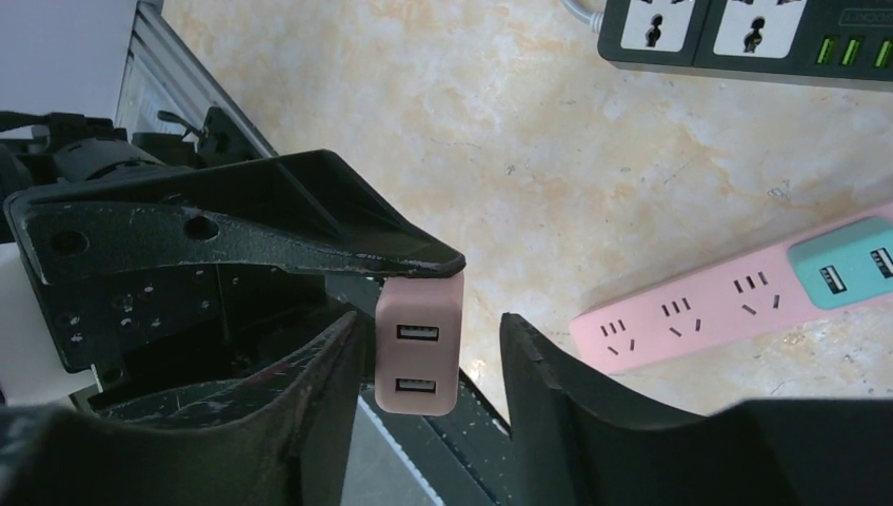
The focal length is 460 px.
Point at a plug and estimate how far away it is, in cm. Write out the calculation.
Pixel: (418, 348)
Endpoints: (413, 414), (420, 279)
Size in pixels = sqrt((420 - 413)^2 + (414 - 279)^2) = 135 px
Actual size: about 4.2 cm
Depth = focal length * actual size / size in pixels = 460 * 4.2 / 135 = 14.3 cm
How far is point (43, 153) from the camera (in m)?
0.220
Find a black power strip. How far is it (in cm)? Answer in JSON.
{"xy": [738, 37], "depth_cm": 23.4}
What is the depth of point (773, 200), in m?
0.263
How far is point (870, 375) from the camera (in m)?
0.253
